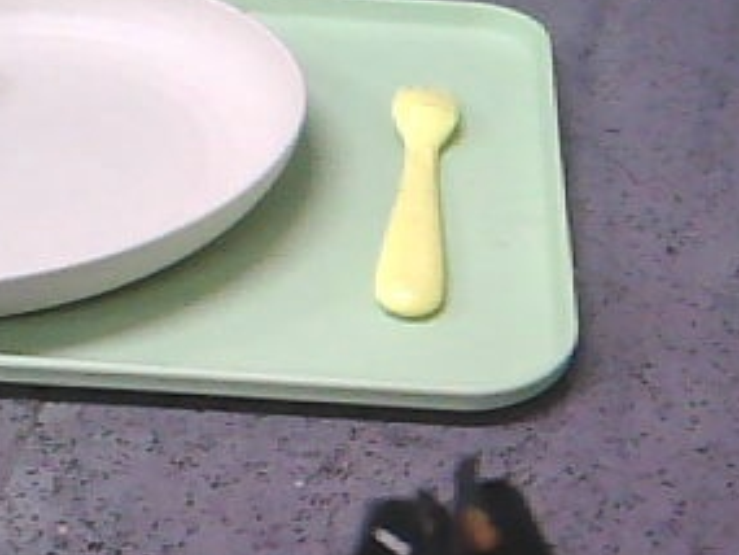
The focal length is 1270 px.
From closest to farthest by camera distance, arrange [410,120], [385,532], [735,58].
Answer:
1. [385,532]
2. [410,120]
3. [735,58]

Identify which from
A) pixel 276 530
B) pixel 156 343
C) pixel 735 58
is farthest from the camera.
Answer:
pixel 735 58

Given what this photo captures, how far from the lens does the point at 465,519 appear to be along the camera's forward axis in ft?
0.347

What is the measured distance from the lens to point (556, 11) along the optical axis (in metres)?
0.594

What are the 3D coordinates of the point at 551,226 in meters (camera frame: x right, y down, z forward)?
(0.062, -0.017, 0.435)

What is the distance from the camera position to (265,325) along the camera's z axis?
1.282 feet

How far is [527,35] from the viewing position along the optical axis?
1.809 feet

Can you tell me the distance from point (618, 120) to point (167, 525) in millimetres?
269

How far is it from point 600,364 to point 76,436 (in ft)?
0.502

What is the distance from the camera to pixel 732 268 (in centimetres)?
42.7

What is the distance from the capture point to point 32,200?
44.2 centimetres

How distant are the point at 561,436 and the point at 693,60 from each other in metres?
0.260

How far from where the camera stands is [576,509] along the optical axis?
335 millimetres

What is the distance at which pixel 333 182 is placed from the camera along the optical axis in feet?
1.512

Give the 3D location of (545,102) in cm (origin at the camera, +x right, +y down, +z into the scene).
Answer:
(7.0, -6.9, 49.9)

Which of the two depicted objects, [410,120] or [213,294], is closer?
[213,294]

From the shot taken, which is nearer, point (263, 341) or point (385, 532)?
point (385, 532)

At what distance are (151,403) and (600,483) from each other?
0.127m

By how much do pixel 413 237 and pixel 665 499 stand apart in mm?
126

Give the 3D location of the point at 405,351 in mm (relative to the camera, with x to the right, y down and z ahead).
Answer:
(11, 22, 383)

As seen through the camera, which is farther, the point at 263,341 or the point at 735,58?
the point at 735,58

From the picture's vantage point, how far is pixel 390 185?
18.12 inches
